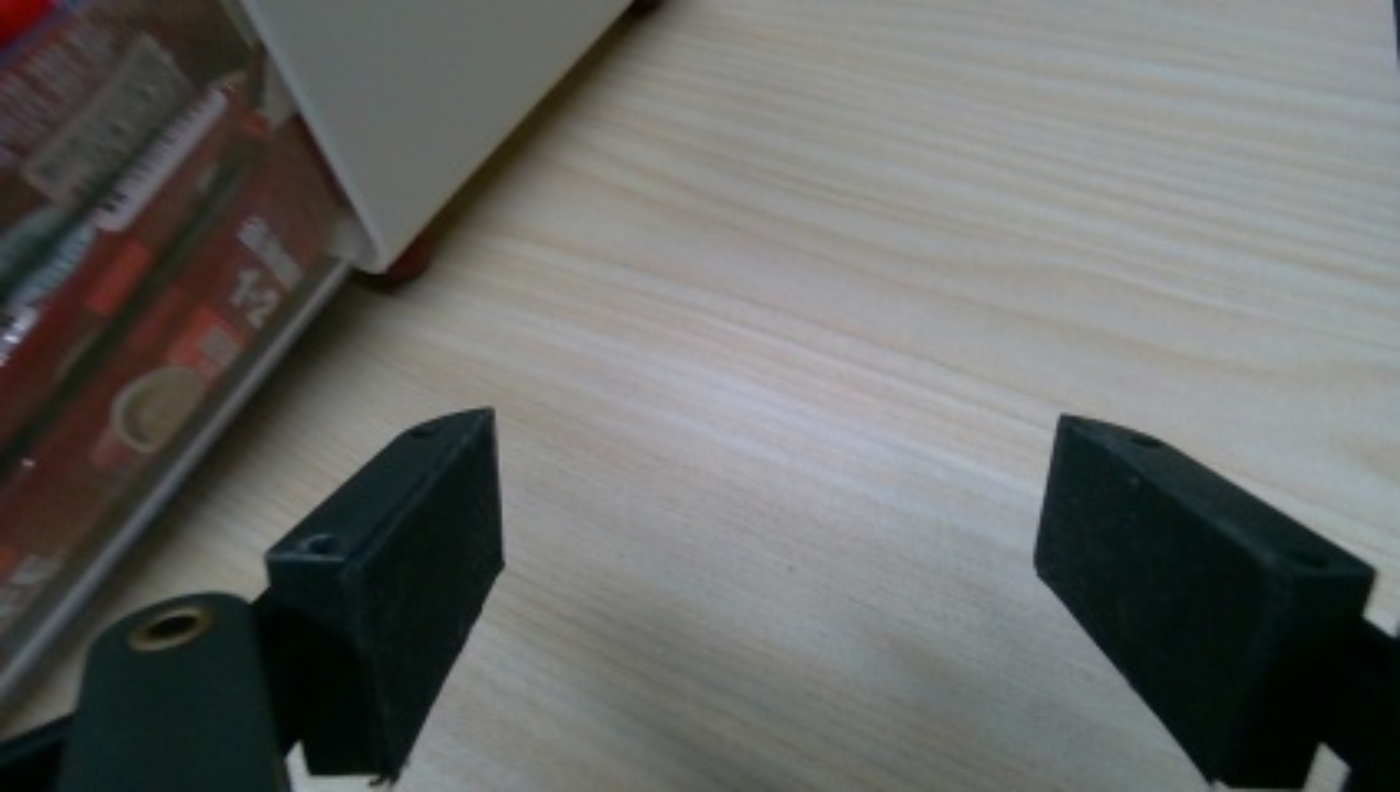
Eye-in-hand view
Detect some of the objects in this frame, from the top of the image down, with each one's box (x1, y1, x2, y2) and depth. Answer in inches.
1. red snack package: [0, 0, 248, 294], 3.4 in
2. clear plastic container: [0, 0, 347, 700], 4.0 in
3. white box: [241, 0, 631, 271], 5.1 in
4. red snack package: [0, 76, 254, 449], 3.7 in
5. red snack package: [0, 129, 340, 630], 4.5 in

